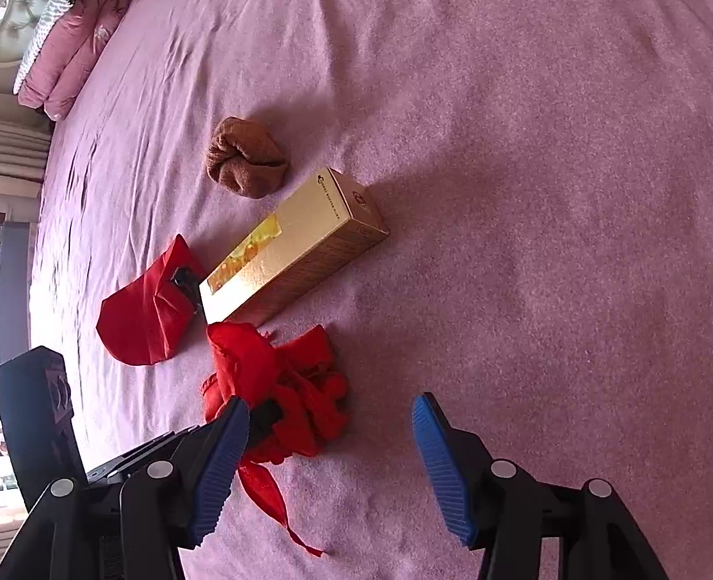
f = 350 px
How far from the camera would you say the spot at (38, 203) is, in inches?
52.7 in or so.
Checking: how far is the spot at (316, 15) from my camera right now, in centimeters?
About 22.5 cm from the camera.
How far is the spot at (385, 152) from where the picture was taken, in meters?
Maybe 0.192 m.
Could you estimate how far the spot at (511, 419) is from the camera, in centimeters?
The spot at (511, 419) sits about 14.8 cm away.
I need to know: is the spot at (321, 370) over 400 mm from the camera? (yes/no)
no
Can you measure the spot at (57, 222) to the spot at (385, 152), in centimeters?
Looks like 103.2 cm.
